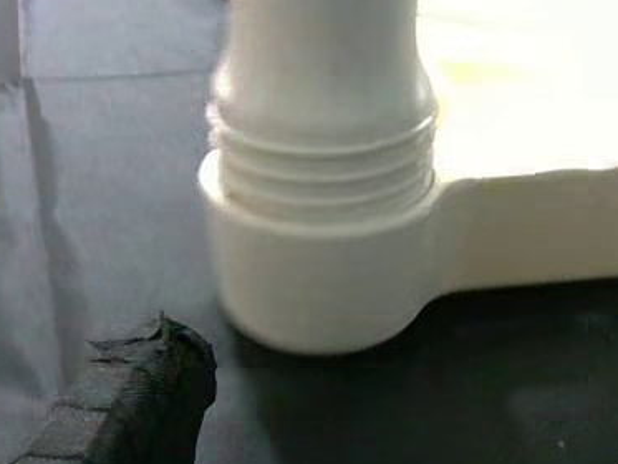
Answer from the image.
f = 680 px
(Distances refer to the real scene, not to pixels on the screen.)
Euclidean distance the spot at (135,393) to the spot at (285,396): 0.073 m.
the spot at (43,224) range from camera: 0.210 m.
less depth (the spot at (113,83) vs the spot at (135,393)): The spot at (135,393).
